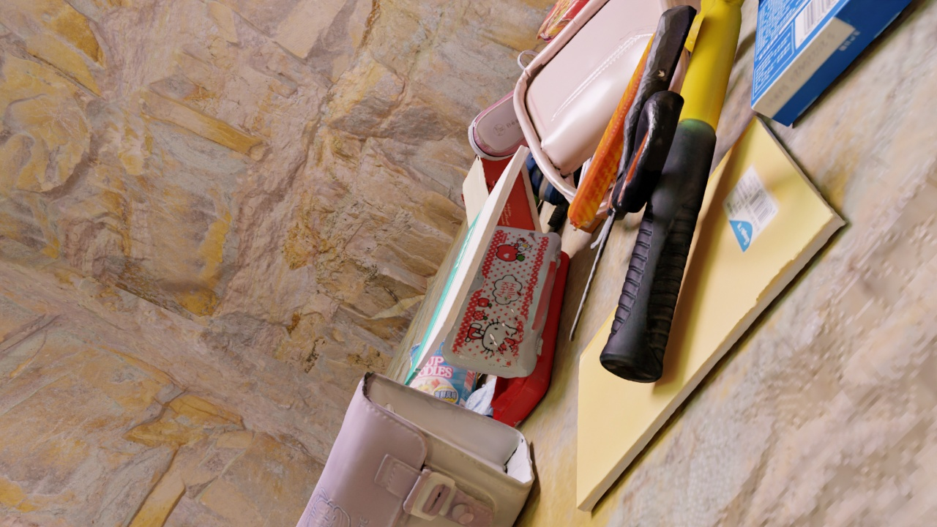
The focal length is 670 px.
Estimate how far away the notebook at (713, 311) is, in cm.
38.3
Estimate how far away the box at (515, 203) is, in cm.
82.1
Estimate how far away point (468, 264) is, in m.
0.624
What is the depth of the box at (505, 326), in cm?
63.6
